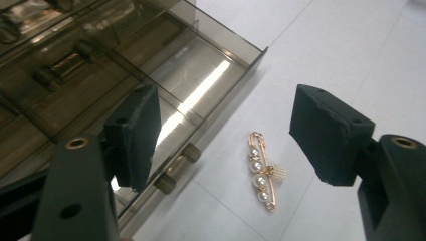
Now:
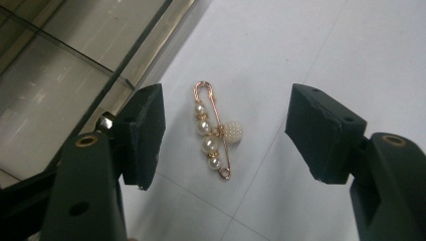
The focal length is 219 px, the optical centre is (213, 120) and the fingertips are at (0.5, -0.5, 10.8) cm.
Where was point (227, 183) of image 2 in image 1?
[272, 215]
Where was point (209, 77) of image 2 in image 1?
[260, 130]
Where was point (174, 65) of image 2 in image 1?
[233, 118]
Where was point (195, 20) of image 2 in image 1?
[250, 88]
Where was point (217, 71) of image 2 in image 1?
[266, 126]
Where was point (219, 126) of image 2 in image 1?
[268, 166]
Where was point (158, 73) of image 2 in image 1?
[221, 122]
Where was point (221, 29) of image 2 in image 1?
[269, 97]
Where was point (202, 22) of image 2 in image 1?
[256, 90]
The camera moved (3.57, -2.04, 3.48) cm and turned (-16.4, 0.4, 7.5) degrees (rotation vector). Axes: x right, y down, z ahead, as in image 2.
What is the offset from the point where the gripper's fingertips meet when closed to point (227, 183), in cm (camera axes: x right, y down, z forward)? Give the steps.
In image 1: (272, 215)
Lens distortion: small
Without the rotation = (272, 215) rotated by (16.4, -0.4, -7.5) degrees = (273, 140)
Shift in x = 273 - 227 = 46 px
Pixels from centre = 273 - 213 = 60 px
Depth = (focal length × move right - pixels from centre × move ahead) / shift = (219 × 3.57 - 60 × 3.48) / 46 = (781.83 - 208.8) / 46 = 573.03 / 46 = 12.5 cm
Right of the camera = (x - centre x) × depth / focal length = (227 - 213) × 12.5 / 219 = 0.8 cm
Down from the camera = (y - centre y) × depth / focal length = (183 - 120) × 12.5 / 219 = 3.6 cm
From the fingertips = (right, down, depth) - fingertips = (0.8, 3.6, 12.5) - (0.5, -0.5, 10.8) = (0.3, 4.1, 1.7) cm
Between the fingers? no
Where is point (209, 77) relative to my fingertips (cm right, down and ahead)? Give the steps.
In image 1: (260, 130)
Lens distortion: small
Without the rotation = (260, 130) rotated by (16.4, -0.4, -7.5) degrees = (257, 60)
Shift in x = 257 - 209 = 48 px
Pixels from centre = 257 - 213 = 44 px
Depth = (focal length × move right - pixels from centre × move ahead) / shift = (219 × 3.57 - 44 × 3.48) / 48 = (781.83 - 153.12) / 48 = 628.71 / 48 = 13.1 cm
Right of the camera = (x - centre x) × depth / focal length = (209 - 213) × 13.1 / 219 = -0.2 cm
Down from the camera = (y - centre y) × depth / focal length = (77 - 120) × 13.1 / 219 = -2.6 cm
From the fingertips = (right, down, depth) - fingertips = (-0.2, -2.6, 13.1) - (0.5, -0.5, 10.8) = (-0.7, -2.1, 2.3) cm
Between the fingers? no
